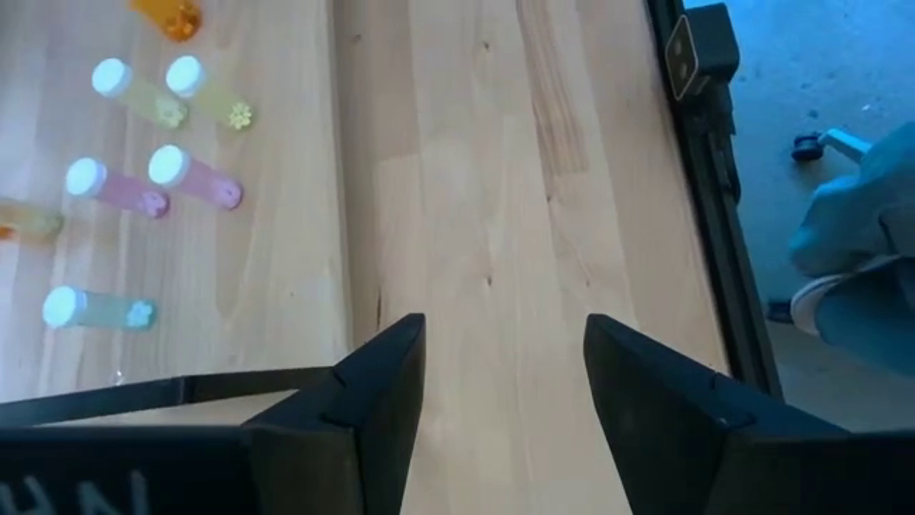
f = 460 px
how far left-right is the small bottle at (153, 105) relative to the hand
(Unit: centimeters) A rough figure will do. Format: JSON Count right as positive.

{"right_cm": -25}

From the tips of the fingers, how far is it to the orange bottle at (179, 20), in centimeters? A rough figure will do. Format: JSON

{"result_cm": 44}

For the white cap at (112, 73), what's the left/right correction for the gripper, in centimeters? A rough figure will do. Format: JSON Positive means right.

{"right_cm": -26}

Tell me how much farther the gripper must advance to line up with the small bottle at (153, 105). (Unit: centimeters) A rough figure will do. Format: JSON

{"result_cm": 28}

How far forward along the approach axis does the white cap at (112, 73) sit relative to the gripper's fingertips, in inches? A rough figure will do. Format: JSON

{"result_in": 10}

